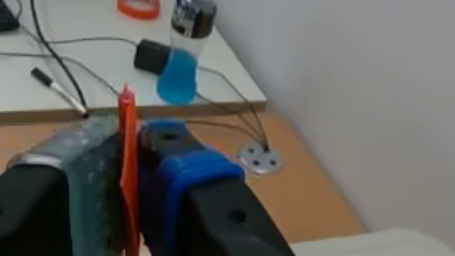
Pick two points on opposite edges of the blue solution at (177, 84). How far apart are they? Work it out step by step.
Real span ≈ 9.5 cm
Edges: (177, 49), (177, 103)
Apparent span = 103 - 49 = 54 px
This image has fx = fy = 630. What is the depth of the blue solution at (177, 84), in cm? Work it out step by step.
Depth = focal length * real span / apparent span = 630 * 9.5 / 54 = 110.8 cm
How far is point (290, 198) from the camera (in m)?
0.97
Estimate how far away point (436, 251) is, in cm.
62.3
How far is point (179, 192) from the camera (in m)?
0.10
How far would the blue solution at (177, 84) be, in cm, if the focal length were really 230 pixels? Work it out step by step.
Depth = focal length * real span / apparent span = 230 * 9.5 / 54 = 40.5 cm
